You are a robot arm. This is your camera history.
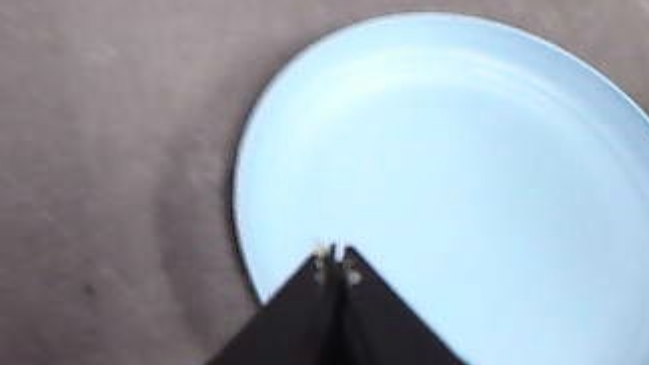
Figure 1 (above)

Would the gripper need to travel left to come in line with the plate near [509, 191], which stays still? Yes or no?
no
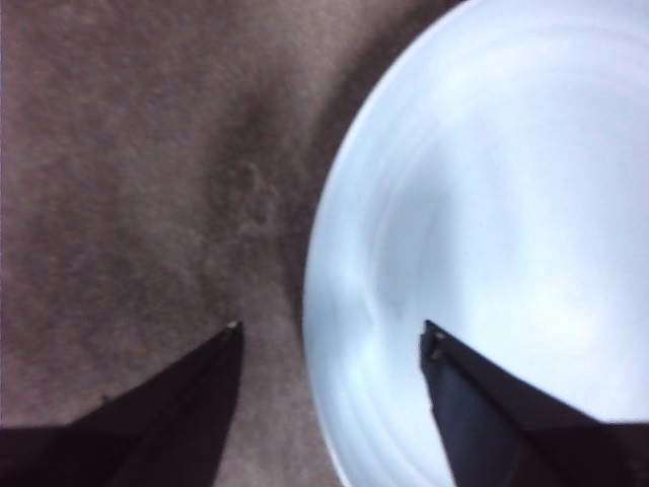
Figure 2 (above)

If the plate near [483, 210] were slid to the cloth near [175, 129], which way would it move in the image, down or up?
up
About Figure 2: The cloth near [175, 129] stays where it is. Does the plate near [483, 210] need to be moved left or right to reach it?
left
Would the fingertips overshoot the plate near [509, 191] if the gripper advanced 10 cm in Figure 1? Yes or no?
no
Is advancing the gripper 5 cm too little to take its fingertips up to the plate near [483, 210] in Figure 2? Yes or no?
no
